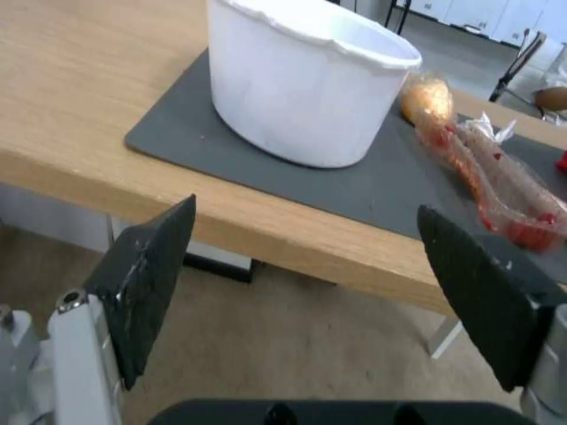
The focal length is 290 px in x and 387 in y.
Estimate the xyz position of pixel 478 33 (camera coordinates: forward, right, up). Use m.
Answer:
(2.728, 1.885, 1.292)

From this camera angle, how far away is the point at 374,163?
1.092ft

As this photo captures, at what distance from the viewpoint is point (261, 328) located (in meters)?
1.071

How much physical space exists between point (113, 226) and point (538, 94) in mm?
2432

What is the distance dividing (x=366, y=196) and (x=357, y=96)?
7.4cm

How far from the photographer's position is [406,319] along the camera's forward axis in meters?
1.285

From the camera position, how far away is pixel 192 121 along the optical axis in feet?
0.954

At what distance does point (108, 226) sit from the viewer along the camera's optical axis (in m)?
1.026

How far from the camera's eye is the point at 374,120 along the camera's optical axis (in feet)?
0.933

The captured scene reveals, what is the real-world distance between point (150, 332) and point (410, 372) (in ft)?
4.037

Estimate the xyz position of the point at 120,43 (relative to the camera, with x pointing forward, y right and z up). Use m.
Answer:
(0.383, -0.216, 0.171)

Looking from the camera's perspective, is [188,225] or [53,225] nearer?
[188,225]

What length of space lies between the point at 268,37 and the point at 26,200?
1.195m

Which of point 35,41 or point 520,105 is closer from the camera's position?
point 35,41

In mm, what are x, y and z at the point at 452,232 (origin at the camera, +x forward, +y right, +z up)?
(99, 59, -5)

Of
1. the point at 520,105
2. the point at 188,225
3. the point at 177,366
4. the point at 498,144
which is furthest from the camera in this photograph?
the point at 520,105

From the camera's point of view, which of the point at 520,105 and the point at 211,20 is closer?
the point at 211,20

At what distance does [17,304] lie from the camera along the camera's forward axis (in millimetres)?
900

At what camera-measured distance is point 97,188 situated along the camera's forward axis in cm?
21.9

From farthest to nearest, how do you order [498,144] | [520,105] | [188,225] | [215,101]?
[520,105], [498,144], [215,101], [188,225]

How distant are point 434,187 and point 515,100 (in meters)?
2.252

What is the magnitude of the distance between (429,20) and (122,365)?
10.973 ft

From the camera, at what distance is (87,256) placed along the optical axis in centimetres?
107.0
